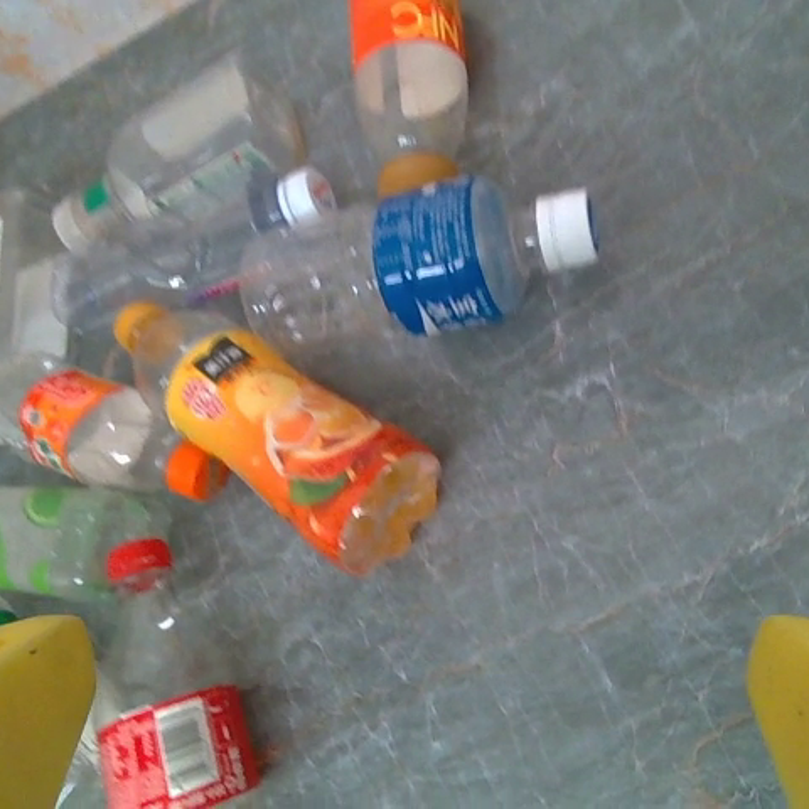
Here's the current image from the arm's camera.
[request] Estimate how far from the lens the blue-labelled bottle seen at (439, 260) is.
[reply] 26.6 centimetres.
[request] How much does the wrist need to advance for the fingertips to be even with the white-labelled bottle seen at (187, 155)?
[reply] 32.6 centimetres.
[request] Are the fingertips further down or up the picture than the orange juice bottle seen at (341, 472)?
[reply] Down.
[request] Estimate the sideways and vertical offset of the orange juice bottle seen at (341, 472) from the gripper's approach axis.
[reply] Left 3.1 centimetres and down 6.8 centimetres.
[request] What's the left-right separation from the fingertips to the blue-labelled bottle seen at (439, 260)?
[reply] Right 0.8 centimetres.
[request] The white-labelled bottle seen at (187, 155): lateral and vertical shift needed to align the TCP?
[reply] Left 13.1 centimetres and up 3.4 centimetres.
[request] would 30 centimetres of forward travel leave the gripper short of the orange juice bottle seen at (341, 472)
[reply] No.
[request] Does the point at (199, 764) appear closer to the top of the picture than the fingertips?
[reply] No.
